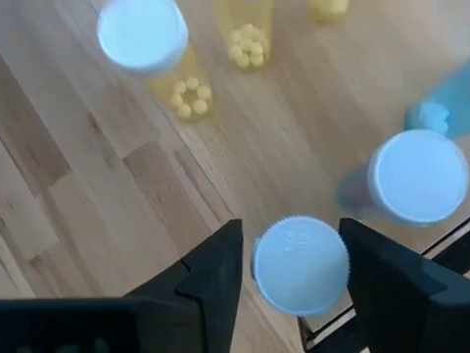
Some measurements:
Where is the white cap at [143, 28] relative to my fingertips, in my own frame? In centimetres, please. Answer: 4.7cm to the left / 6.4cm up / 0.8cm forward
Where is the yellow bottle at [243, 15] relative to my fingertips, in my own frame? In centimetres, please. Answer: 2.2cm to the left / 7.6cm up / 7.7cm forward
